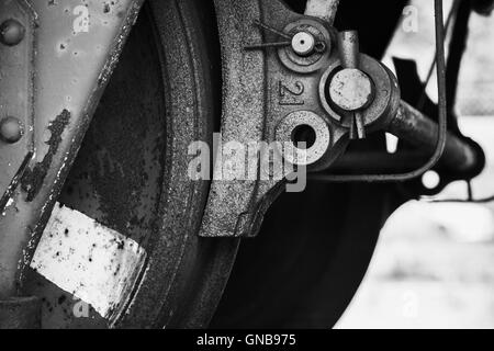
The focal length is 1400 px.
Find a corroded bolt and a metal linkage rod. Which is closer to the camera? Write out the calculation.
Corroded bolt: pixel (351, 89), depth ≈ 172.4 cm
Metal linkage rod: pixel (428, 138), depth ≈ 205.2 cm
Depths: 172.4 < 205.2
Answer: corroded bolt
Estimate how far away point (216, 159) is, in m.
1.790
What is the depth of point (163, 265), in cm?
177.7
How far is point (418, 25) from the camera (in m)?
2.336
